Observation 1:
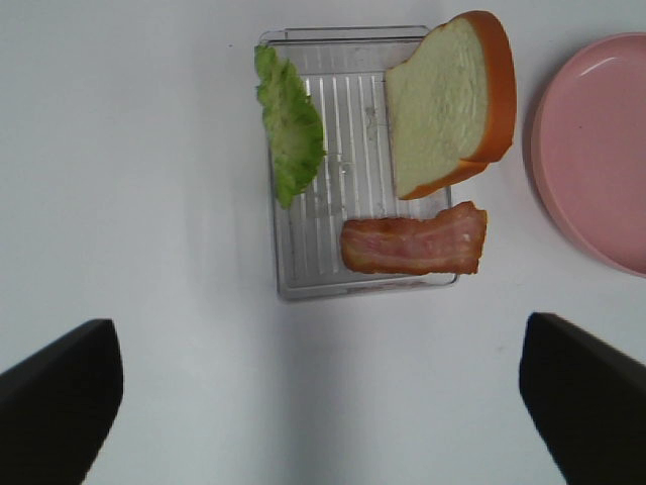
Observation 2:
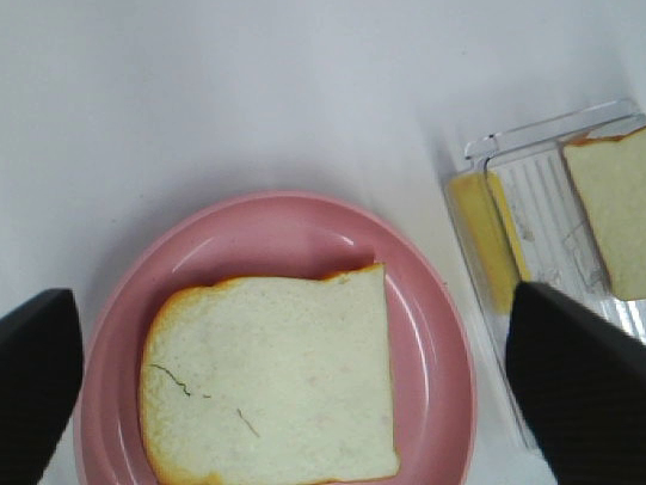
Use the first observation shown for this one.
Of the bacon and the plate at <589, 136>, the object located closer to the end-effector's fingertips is the bacon.
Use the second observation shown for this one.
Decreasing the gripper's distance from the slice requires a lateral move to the left.
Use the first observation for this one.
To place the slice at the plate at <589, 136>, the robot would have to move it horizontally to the right in the image.
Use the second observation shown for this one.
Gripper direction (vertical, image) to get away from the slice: up.
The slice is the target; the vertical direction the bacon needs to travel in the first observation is up.
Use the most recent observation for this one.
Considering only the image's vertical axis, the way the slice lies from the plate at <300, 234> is down.
